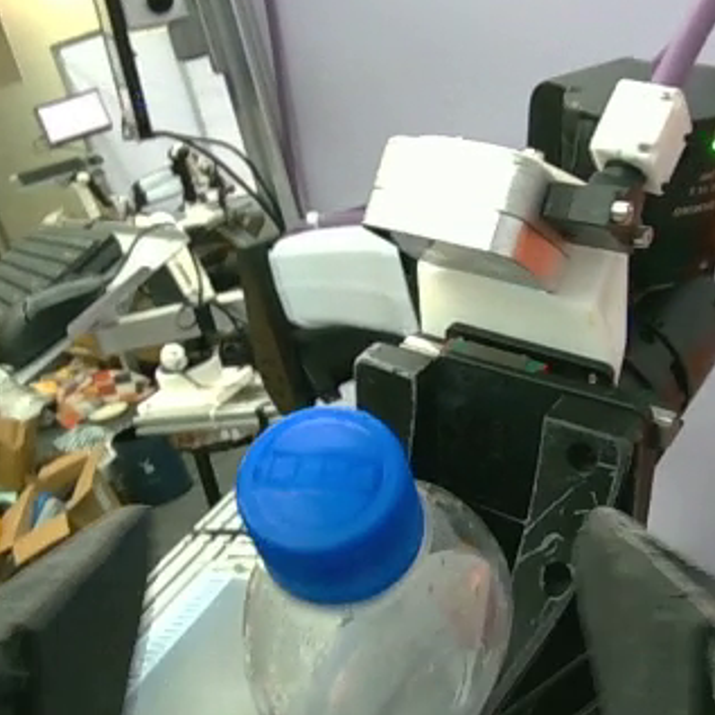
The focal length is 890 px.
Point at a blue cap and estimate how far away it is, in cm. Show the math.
Location: (328, 499)
Edges: (288, 416), (377, 594)
Apparent size = sqrt((377 - 288)**2 + (594 - 416)**2) = 199 px
Actual size ~ 3.4 cm
Distance from the camera = focal length * actual size / apparent size = 890 * 3.4 / 199 = 15.2 cm
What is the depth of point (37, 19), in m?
4.745
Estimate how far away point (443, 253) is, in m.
0.214
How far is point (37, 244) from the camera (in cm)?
90.4
